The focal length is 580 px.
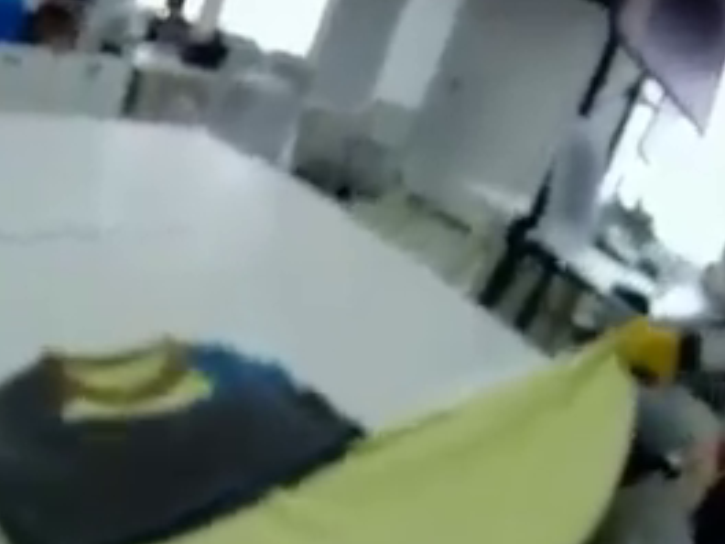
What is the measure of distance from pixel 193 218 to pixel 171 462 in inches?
21.85

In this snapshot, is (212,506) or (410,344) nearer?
(212,506)

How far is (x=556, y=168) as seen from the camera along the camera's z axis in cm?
110.1

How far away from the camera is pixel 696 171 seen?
377.8 cm

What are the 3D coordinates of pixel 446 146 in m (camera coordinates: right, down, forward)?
(0.770, -1.120, 5.132)

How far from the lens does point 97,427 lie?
0.366 metres

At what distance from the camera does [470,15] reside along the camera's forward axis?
196.13 inches

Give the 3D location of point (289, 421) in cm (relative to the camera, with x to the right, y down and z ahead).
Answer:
(-5.7, 11.8, 45.0)

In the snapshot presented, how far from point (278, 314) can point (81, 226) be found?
28.1 cm

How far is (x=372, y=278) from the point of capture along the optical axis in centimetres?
91.8

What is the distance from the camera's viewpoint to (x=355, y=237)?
1.083 meters

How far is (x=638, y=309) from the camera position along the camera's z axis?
0.958 metres

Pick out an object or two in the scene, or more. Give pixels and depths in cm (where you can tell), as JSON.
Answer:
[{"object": "yellow cloth", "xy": [435, 520]}, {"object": "folded garment", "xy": [146, 440], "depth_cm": 37.0}]

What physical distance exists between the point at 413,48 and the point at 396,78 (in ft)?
1.003

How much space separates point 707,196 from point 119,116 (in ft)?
12.758

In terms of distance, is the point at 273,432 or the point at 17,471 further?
the point at 273,432

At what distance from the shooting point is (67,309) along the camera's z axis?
509 millimetres

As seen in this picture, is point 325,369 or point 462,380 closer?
point 325,369
